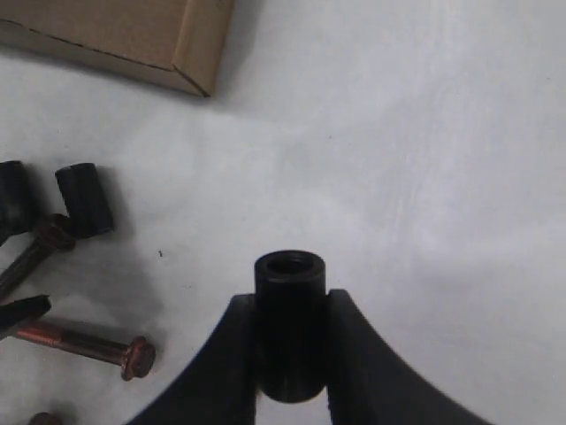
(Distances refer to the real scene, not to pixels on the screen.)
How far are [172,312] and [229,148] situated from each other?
3.46 inches

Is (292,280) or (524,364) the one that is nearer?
(292,280)

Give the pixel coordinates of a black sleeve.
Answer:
(291, 275)

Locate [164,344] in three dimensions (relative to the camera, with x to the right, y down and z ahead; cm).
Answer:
(-6.1, 7.7, 22.1)

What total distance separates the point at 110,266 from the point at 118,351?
0.041m

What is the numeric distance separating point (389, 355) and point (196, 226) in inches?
5.86

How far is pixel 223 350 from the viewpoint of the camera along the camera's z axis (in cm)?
8.8

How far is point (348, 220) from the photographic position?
215 millimetres

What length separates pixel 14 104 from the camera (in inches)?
8.49

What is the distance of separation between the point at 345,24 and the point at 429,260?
0.122 m

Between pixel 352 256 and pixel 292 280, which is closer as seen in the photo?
pixel 292 280

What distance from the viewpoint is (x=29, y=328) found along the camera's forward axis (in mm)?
216

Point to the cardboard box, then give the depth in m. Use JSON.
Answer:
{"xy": [125, 36], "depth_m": 0.165}

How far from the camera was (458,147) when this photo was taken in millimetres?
212

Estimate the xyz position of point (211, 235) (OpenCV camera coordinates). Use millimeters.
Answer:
(-37, 21, 218)

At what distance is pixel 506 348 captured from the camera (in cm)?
21.7

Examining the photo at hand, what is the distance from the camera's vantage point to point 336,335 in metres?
0.093

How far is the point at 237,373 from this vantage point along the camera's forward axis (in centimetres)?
8.1

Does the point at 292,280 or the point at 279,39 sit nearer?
the point at 292,280
